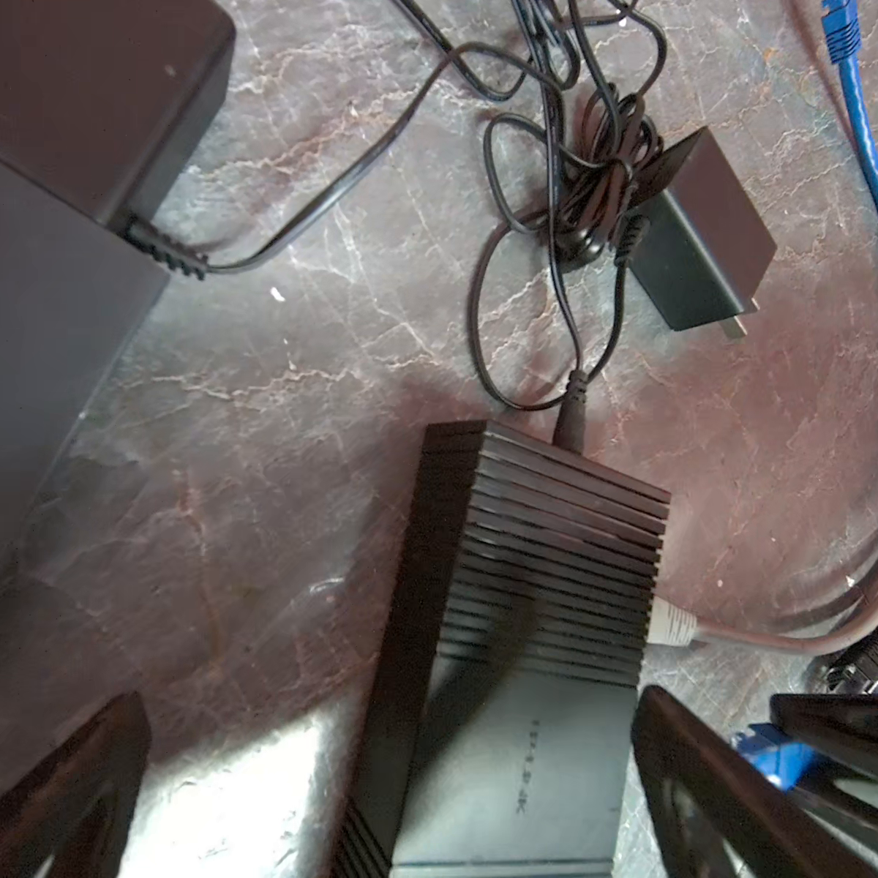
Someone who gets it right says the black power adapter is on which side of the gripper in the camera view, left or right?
right
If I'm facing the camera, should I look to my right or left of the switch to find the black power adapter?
left
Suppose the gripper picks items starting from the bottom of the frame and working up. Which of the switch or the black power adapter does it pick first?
the switch
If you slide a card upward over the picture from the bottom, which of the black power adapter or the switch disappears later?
the black power adapter
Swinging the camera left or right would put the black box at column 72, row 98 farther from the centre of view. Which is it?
right
